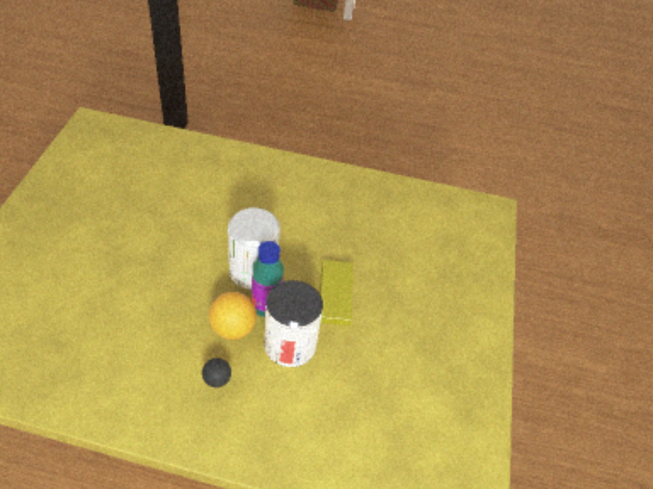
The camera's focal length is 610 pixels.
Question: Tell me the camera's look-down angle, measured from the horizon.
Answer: 49°.

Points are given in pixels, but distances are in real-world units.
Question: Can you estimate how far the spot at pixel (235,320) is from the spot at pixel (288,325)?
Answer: 93 mm.

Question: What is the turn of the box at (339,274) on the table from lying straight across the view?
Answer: 88°.

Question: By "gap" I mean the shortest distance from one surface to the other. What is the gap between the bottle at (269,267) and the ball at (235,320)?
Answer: 9 mm.

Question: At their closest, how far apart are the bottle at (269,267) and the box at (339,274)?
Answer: 58 mm.

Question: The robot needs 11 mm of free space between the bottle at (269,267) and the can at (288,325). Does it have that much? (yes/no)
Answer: Yes.

